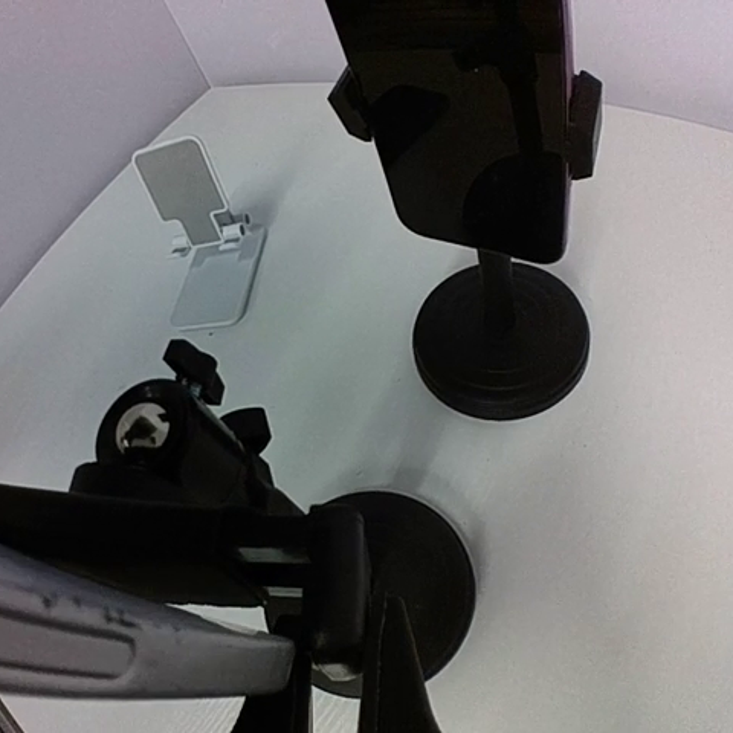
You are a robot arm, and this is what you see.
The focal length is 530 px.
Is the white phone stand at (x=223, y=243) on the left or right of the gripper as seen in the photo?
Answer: Looks like left.
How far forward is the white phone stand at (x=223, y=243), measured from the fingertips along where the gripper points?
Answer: Looks like 36.2 cm.
